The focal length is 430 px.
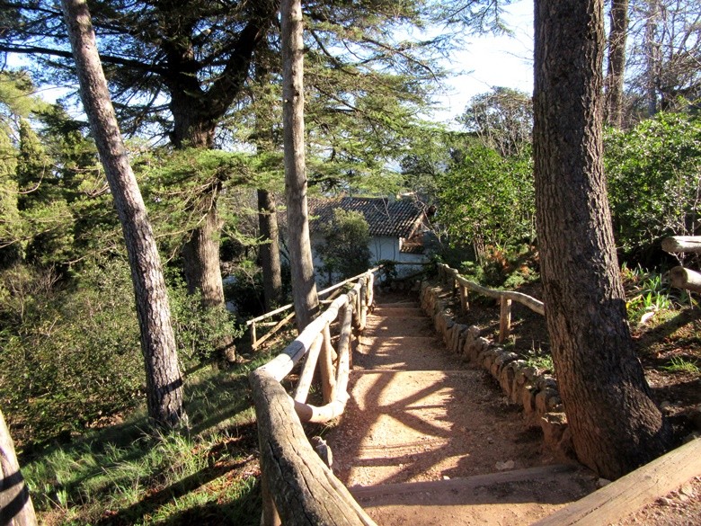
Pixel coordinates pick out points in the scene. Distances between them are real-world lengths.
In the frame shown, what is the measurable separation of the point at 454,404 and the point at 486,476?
1855mm

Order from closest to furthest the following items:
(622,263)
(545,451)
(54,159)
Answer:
(545,451) → (622,263) → (54,159)

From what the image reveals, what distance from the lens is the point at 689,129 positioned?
18.2 feet

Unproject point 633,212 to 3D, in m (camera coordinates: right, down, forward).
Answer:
(3.89, -0.69, 5.92)

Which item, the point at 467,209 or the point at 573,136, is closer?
the point at 573,136

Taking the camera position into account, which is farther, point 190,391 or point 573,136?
point 190,391

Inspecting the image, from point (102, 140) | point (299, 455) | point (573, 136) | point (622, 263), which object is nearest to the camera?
point (299, 455)

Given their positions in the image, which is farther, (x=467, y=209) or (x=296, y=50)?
(x=467, y=209)

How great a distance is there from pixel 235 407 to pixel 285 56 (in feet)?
15.0

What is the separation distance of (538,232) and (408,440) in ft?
7.30

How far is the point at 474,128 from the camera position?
1409 centimetres

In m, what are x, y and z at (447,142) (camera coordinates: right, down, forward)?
(2.07, -2.58, 9.20)

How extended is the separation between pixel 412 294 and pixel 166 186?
34.2 feet

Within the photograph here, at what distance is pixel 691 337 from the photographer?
156 inches

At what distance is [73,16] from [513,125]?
35.2 feet

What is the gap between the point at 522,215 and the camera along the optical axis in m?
8.67

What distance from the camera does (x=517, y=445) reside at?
3.61 m

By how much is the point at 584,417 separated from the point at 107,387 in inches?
307

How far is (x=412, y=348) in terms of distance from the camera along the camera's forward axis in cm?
771

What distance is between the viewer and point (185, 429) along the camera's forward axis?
17.1ft

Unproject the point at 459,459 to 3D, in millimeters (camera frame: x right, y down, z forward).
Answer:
(901, 1623, 3547)

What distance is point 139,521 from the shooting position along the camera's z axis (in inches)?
127

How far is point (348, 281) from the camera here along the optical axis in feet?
38.7
